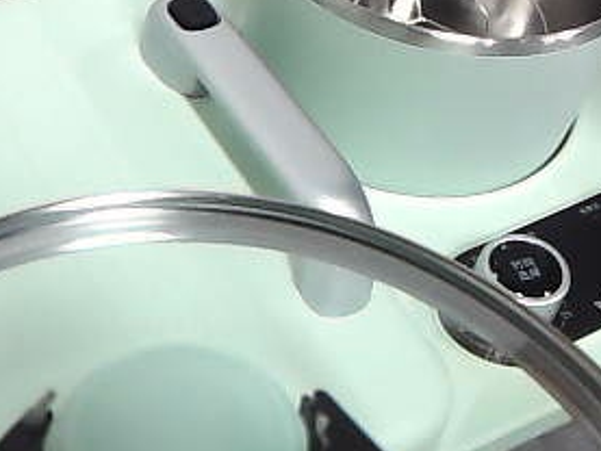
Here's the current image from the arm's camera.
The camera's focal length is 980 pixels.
<question>Measure the straight-line distance from pixel (517, 287) to the lid near (163, 326). Answer in cm.</question>
<answer>13.2 centimetres</answer>
<question>Measure the straight-line distance from pixel (432, 44) to pixel (324, 369). Answer in cm.</question>
<answer>12.1 centimetres</answer>
<question>Measure the straight-line distance from pixel (541, 187) to pixel (183, 426). Answer in cm.</question>
<answer>34.2 centimetres</answer>
<question>Measure the straight-line distance from pixel (285, 215) to pixel (155, 59). Answer in cm.</question>
<answer>22.1 centimetres</answer>
<question>Which is the more faraway one, pixel (285, 215) or pixel (517, 287)?</question>
<answer>Pixel (517, 287)</answer>
